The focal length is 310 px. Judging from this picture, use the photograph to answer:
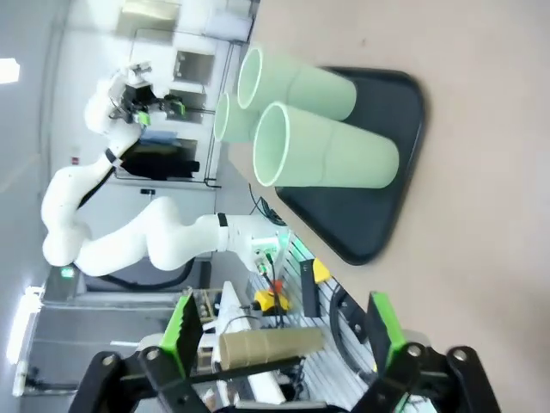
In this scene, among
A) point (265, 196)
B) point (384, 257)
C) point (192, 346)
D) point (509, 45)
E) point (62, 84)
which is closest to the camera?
point (192, 346)

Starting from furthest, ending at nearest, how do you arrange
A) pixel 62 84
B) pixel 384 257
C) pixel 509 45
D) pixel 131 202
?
pixel 131 202 → pixel 62 84 → pixel 384 257 → pixel 509 45

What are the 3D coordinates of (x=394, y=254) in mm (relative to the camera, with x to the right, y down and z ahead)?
(141, 49, 364)

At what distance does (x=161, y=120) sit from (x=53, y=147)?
5.045 ft

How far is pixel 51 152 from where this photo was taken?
128.51 inches

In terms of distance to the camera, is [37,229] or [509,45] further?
[37,229]

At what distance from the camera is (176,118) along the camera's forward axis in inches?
146.08

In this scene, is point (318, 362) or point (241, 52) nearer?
point (318, 362)

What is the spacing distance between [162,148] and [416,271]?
394.8 cm

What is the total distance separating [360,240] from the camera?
41.2cm

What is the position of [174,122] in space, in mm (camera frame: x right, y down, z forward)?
(-1350, -1175, 3717)

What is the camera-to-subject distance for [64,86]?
9.832ft

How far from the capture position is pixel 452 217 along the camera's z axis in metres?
0.289

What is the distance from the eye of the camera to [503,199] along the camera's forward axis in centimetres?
23.5

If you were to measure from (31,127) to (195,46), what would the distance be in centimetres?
223.5

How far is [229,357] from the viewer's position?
0.619 m

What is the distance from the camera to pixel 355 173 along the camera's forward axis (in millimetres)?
335

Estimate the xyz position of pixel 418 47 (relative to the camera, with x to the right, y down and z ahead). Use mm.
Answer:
(172, -207, 323)

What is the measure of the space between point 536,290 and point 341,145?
0.237 meters

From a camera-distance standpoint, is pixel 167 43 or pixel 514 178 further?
pixel 167 43

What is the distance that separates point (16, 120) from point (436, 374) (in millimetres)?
3611

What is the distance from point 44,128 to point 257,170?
13.555 feet

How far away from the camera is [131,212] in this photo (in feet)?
13.064
